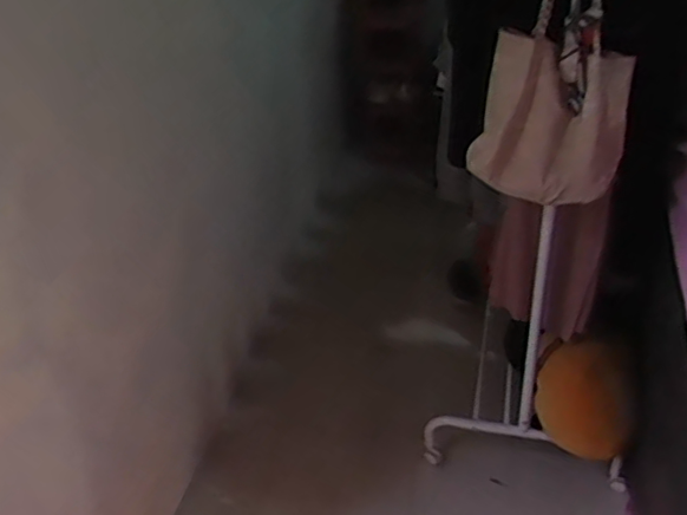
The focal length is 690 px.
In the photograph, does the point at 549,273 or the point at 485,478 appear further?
the point at 485,478

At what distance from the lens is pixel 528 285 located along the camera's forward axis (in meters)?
1.530

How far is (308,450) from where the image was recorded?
1951 millimetres

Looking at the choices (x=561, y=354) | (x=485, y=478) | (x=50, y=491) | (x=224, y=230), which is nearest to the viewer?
(x=50, y=491)

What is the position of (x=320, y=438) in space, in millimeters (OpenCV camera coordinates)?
(-66, 520, 1992)

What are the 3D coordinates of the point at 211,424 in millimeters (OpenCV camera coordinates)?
(-364, 462, 1920)

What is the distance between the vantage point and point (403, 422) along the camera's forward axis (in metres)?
1.998

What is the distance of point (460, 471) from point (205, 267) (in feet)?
2.991

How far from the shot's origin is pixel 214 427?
6.299 ft

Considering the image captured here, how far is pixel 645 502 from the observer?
5.053ft

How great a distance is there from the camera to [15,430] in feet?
3.673

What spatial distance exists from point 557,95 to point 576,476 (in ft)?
3.639

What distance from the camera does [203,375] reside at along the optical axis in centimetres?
198.3

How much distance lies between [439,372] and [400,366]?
12.8 cm

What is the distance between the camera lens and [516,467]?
6.141 feet

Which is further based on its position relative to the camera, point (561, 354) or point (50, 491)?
point (561, 354)

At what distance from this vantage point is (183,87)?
161.0 centimetres

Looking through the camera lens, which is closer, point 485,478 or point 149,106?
point 149,106

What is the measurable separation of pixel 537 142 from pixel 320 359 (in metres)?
1.203

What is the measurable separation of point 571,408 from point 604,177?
2.070ft

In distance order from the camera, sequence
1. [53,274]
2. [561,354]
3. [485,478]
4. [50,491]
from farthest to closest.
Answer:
[485,478], [561,354], [53,274], [50,491]

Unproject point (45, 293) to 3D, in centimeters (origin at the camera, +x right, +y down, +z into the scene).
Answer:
(-57.0, 6.9, 132.9)

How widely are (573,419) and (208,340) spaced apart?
3.344 feet
